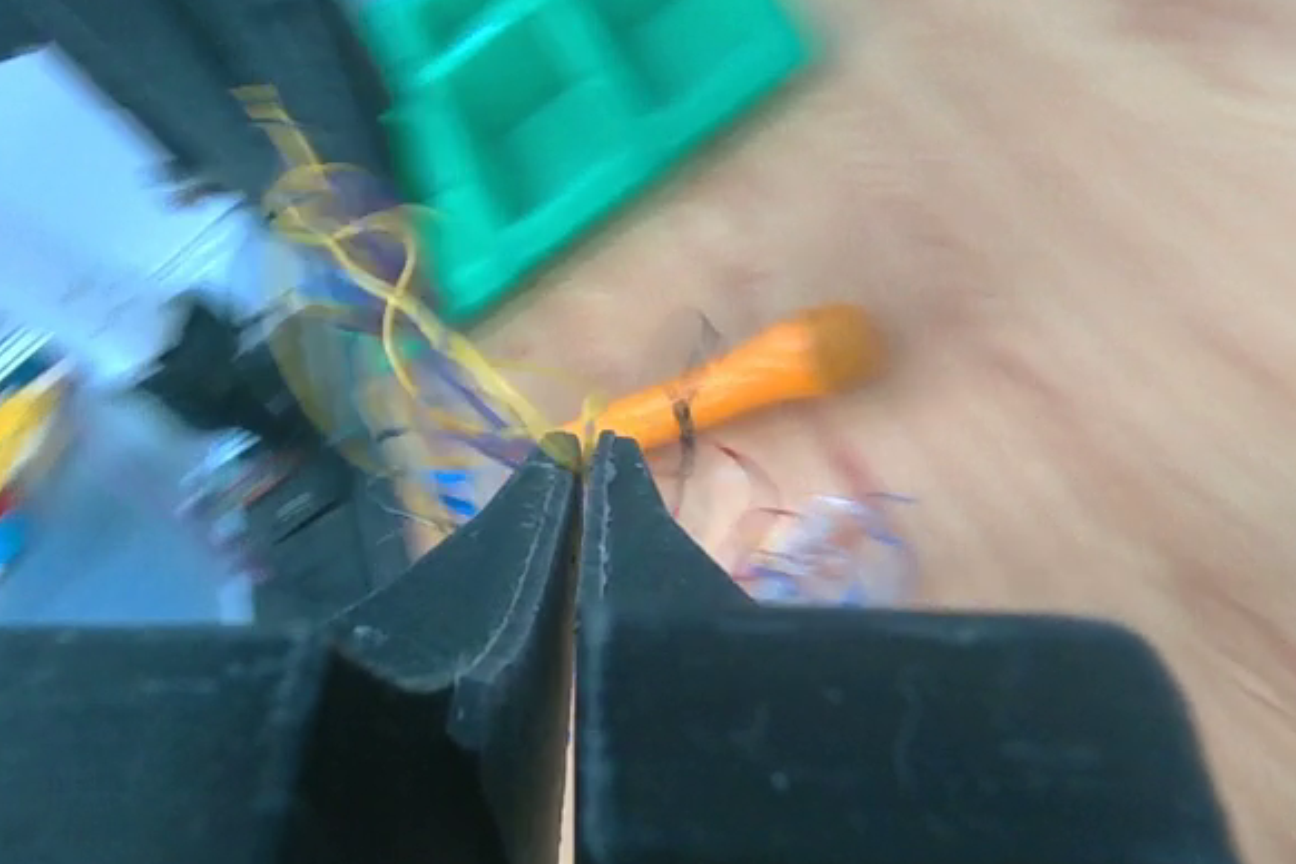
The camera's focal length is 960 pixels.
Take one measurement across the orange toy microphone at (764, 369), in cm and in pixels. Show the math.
Physical size ≈ 17.2 cm
Endpoints: (593, 422), (881, 333)
Apparent size = √((881 - 593)² + (422 - 333)²) = 301 px
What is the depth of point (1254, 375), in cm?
41.9
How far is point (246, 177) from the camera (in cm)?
24.1
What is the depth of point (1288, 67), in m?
0.47
